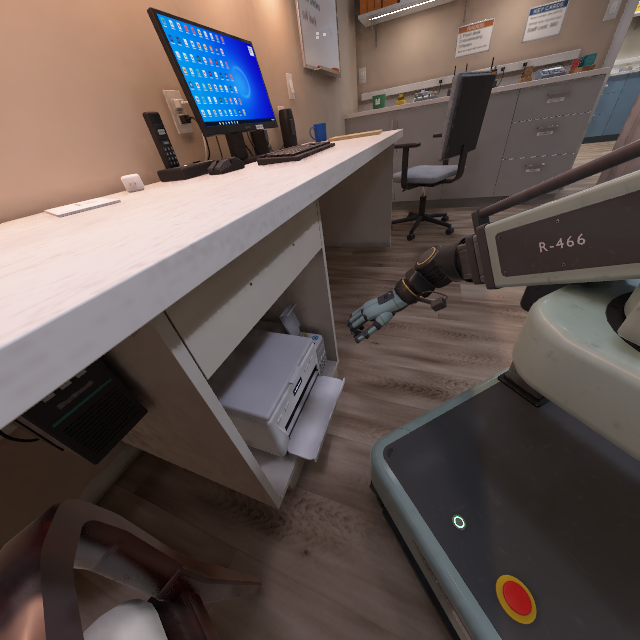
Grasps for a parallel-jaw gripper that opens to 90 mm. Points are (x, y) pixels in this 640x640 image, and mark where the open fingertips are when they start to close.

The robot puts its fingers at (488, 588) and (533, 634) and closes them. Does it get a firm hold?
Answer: No

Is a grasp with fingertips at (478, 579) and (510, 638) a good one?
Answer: No

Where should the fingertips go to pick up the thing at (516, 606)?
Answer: [[500, 570], [535, 629]]

